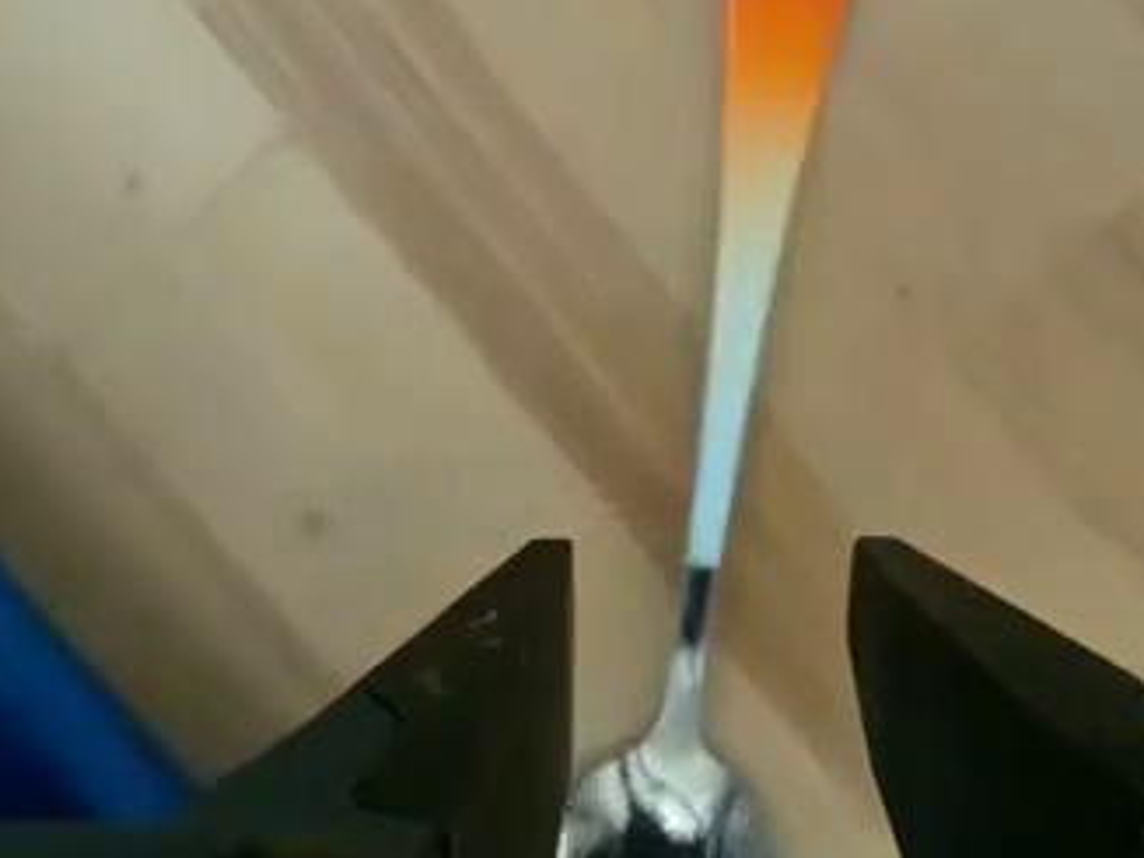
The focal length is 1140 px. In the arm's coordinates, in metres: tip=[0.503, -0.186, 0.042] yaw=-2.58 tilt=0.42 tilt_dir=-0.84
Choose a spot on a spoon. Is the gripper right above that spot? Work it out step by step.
Spoon: pixel (715, 365)
Spot straight below the gripper: (718, 575)
Offset right in the picture ≈ -0.001 m
Offset up in the picture ≈ 0.027 m
Picture right, in the arm's axes = (cos(yaw), sin(yaw)) = (cos(-2.58), sin(-2.58)) = (-0.846, -0.533)
Picture up, in the arm's axes = (-sin(yaw), cos(yaw)) = (0.533, -0.846)
Move = offset right * picture right + offset up * picture up = -0.001 * (-0.846, -0.533) + 0.027 * (0.533, -0.846) = (0.015, -0.022) m
New position = tip + move = (0.503, -0.186) + (0.015, -0.022) = (0.518, -0.208) m
Length of the move = sqrt(0.015^2 + (-0.022)^2) = 0.027 m
Lined up (within 0.02 m)? 0.027 >= 0.02, so no
